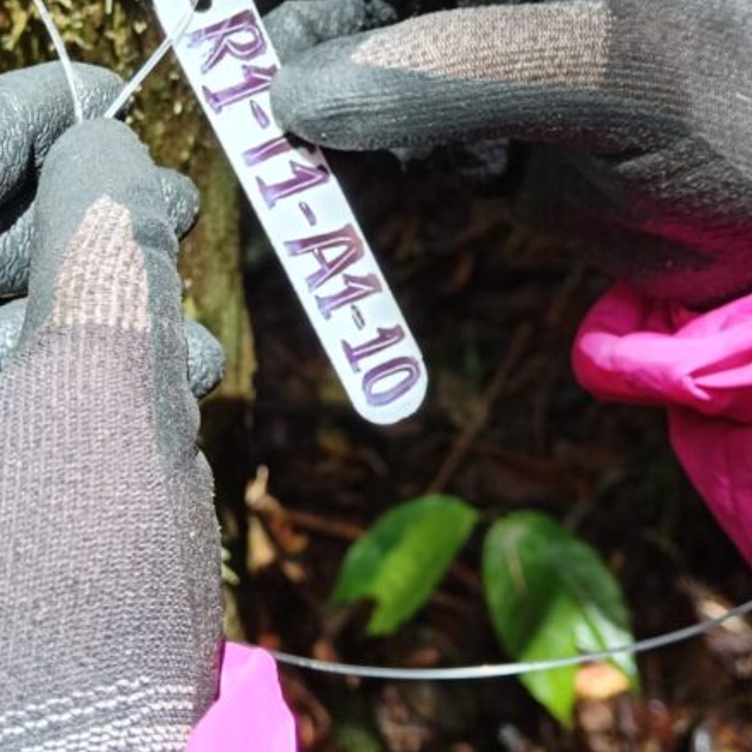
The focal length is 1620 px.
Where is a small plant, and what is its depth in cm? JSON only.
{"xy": [515, 586], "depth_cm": 50.8}
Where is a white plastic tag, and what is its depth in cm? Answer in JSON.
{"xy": [284, 174], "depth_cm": 34.7}
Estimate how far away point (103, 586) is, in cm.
28.7
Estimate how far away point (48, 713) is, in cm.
28.0
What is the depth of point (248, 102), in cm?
34.4
